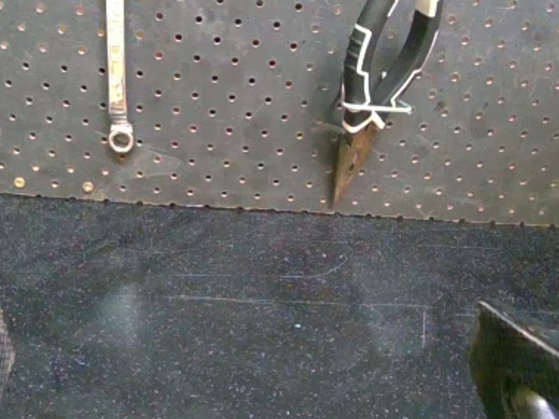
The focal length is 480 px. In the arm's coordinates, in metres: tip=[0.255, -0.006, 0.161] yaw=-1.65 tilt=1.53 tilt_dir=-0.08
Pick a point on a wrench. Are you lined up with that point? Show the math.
Wrench: pixel (121, 139)
Where the gripper would land if lowered straight down: below the image
Gap right in the image ≈ -0.086 m
Gap up in the image ≈ 0.244 m
Image right, in the arm's axes = (cos(yaw), sin(yaw)) = (cos(-1.65), sin(-1.65)) = (-0.079, -0.997)
Image up, in the arm's axes = (-sin(yaw), cos(yaw)) = (0.997, -0.079)
Move = gap right × image right + gap up × image up = -0.086 × (-0.079, -0.997) + 0.244 × (0.997, -0.079) = (0.250, 0.066) m
Goal = tip + move = (0.255, -0.006) + (0.250, 0.066) = (0.505, 0.060) m
Distance to move = √(0.250² + 0.066²) = 0.259 m
Lined up (within 0.02 m)? 0.259 ≥ 0.02, so no
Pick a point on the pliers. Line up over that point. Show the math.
Pliers: pixel (373, 98)
Where the gripper would land if lowered straight down: below the image
Gap right in the image ≈ 0.087 m
Gap up in the image ≈ 0.237 m
Image right, in the arm's axes = (cos(yaw), sin(yaw)) = (cos(-1.65), sin(-1.65)) = (-0.079, -0.997)
Image up, in the arm's axes = (-sin(yaw), cos(yaw)) = (0.997, -0.079)
Move = gap right × image right + gap up × image up = 0.087 × (-0.079, -0.997) + 0.237 × (0.997, -0.079) = (0.229, -0.105) m
Goal = tip + move = (0.255, -0.006) + (0.229, -0.105) = (0.484, -0.111) m
Distance to move = √(0.229² + (-0.105)²) = 0.252 m
Lined up to begin with (within 0.02 m)? 0.252 ≥ 0.02, so no
